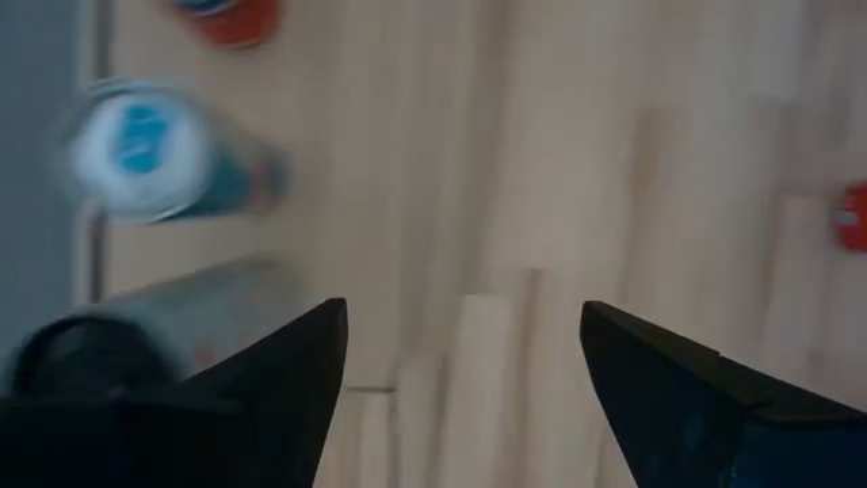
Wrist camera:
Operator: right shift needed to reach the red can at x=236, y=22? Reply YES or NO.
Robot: NO
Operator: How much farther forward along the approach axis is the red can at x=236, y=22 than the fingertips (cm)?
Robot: 17.5 centimetres ahead.
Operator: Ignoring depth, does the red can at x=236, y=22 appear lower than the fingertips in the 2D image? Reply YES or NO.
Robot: NO.
